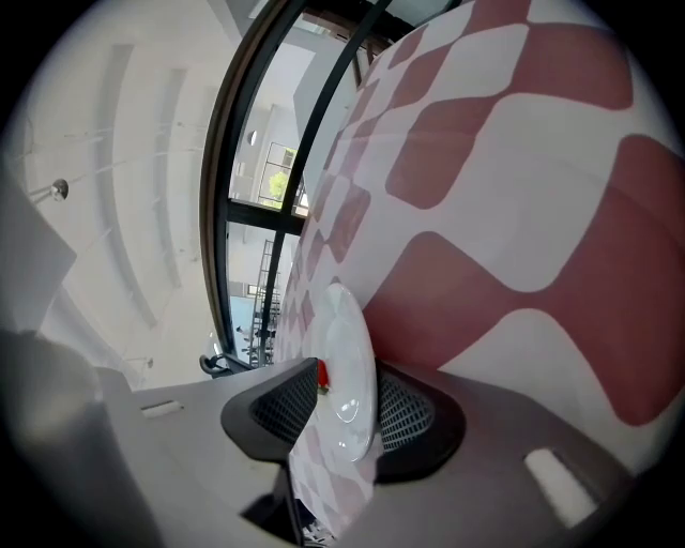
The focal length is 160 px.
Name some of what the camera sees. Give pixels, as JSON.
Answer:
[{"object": "plate", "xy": [348, 375]}]

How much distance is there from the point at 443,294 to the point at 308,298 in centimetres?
22.5

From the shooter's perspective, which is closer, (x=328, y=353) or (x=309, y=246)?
(x=328, y=353)

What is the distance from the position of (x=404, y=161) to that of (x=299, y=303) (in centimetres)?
29.6

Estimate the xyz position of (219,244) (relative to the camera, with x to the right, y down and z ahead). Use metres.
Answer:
(-0.372, -0.100, 0.416)

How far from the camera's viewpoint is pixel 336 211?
0.210 m

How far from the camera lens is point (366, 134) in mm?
159

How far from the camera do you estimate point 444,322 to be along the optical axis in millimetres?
69

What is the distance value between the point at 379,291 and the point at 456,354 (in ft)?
0.213

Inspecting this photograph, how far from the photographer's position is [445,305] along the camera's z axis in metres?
0.070

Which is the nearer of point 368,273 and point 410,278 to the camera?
point 410,278

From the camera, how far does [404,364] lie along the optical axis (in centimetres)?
8.5

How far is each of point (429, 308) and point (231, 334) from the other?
908 millimetres

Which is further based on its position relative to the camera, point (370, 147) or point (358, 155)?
point (358, 155)

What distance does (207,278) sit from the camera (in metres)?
0.463

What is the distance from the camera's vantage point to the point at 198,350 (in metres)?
3.060

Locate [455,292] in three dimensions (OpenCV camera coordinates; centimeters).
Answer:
(5.2, 0.7, 6.6)

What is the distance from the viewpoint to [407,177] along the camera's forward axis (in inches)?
3.93
